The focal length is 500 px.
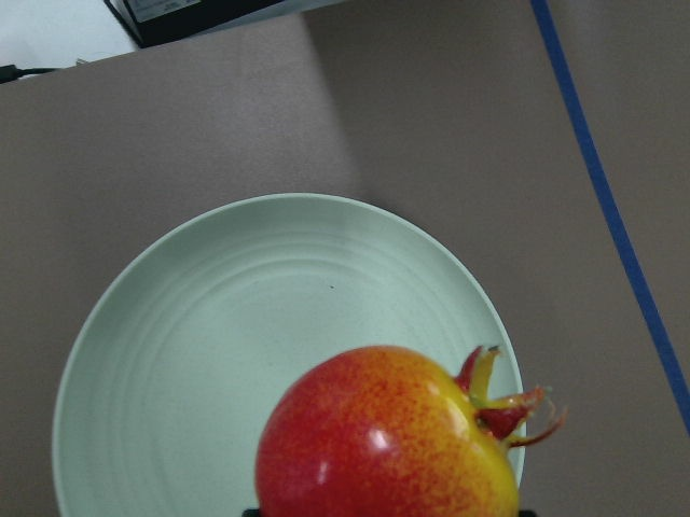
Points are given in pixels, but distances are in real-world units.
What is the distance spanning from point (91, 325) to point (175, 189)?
87 millimetres

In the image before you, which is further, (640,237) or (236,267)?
(640,237)

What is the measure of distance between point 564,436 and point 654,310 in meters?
0.095

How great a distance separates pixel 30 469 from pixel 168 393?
80mm

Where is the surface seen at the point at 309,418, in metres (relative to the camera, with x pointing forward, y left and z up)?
(0.142, 0.010, -0.046)

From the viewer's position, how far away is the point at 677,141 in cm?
31.8

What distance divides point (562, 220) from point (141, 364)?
0.252m

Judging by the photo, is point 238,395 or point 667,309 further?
point 667,309

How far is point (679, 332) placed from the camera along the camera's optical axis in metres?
0.297

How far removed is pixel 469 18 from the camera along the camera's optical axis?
0.317 metres

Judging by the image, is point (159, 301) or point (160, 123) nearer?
point (159, 301)

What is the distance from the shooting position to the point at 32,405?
0.260 m

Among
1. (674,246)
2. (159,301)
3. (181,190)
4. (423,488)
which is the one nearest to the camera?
(423,488)

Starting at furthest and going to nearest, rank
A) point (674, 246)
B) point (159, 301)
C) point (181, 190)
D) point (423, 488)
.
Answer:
point (674, 246)
point (181, 190)
point (159, 301)
point (423, 488)

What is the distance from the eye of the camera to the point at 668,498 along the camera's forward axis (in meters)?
0.281

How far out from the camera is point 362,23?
31.0cm

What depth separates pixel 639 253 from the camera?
30.3 cm

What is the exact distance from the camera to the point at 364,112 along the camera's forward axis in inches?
11.85

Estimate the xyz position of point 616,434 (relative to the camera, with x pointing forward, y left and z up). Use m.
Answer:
(0.284, -0.155, -0.102)

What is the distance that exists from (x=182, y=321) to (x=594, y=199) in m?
0.253

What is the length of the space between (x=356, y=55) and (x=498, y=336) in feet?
0.615

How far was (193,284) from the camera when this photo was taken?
26.5 centimetres

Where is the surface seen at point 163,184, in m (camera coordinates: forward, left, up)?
(0.284, 0.104, 0.041)
